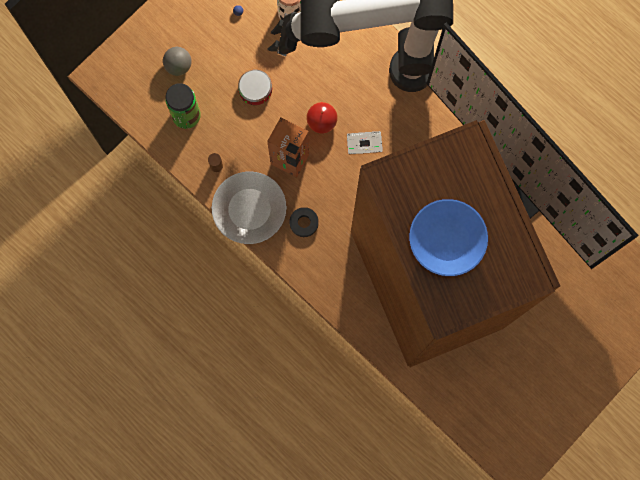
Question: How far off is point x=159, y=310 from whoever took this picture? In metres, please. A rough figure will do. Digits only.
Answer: 3.6

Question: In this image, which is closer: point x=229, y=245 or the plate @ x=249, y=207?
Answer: plate @ x=249, y=207

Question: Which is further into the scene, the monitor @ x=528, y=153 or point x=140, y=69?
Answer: point x=140, y=69

